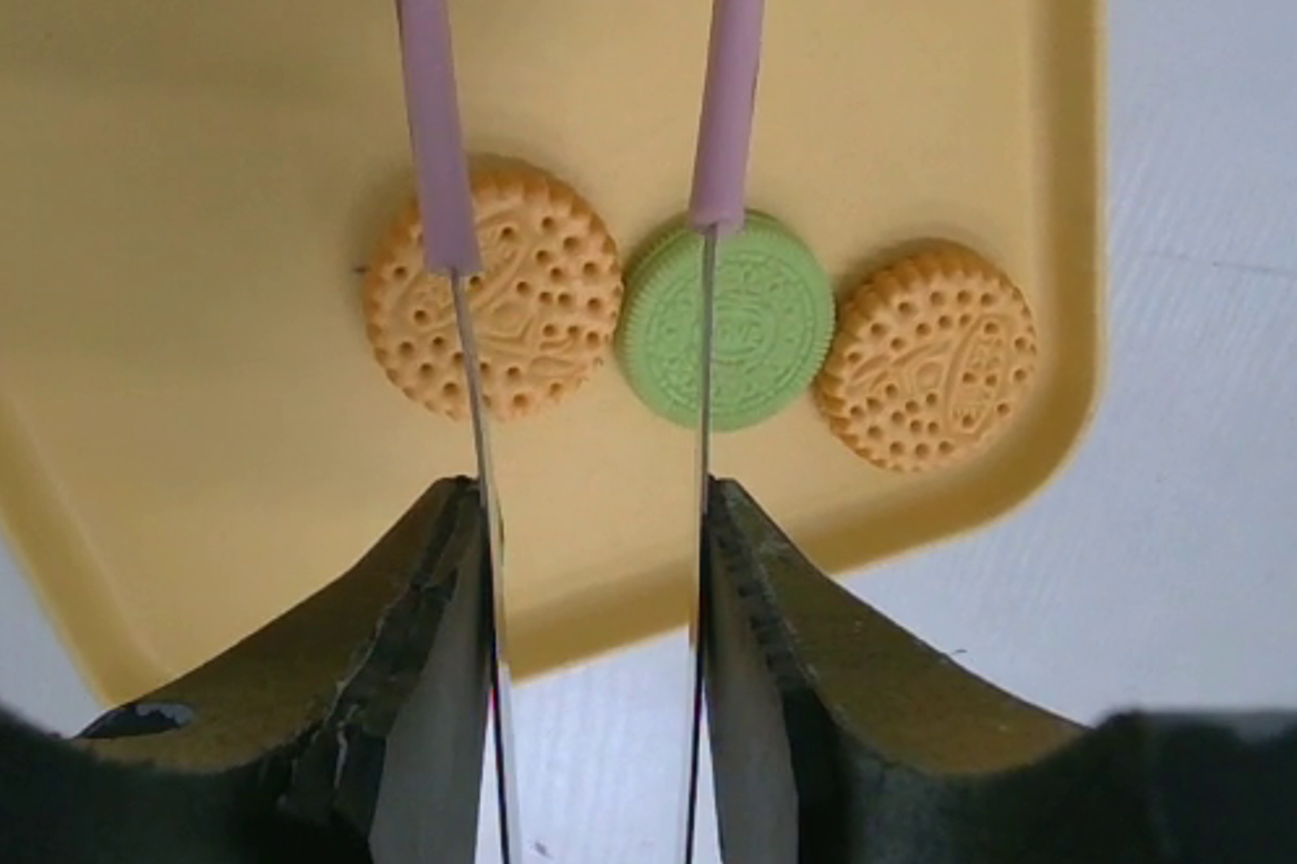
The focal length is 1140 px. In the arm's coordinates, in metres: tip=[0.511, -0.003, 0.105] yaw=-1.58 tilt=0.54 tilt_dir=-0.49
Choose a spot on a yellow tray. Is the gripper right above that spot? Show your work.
Yellow tray: pixel (61, 16)
Going straight down, the gripper lands at: (502, 317)
Error right in the image ≈ -0.070 m
Error up in the image ≈ 0.055 m
Image right, in the arm's axes = (cos(yaw), sin(yaw)) = (cos(-1.58), sin(-1.58)) = (-0.009, -1.000)
Image up, in the arm's axes = (-sin(yaw), cos(yaw)) = (1.000, -0.009)
Move = error right * image right + error up * image up = -0.070 * (-0.009, -1.000) + 0.055 * (1.000, -0.009) = (0.056, 0.070) m
New position = tip + move = (0.511, -0.003) + (0.056, 0.070) = (0.567, 0.067) m
Length of the move = sqrt(0.056^2 + 0.070^2) = 0.090 m
Lined up (within 0.02 m)? 0.090 >= 0.02, so no
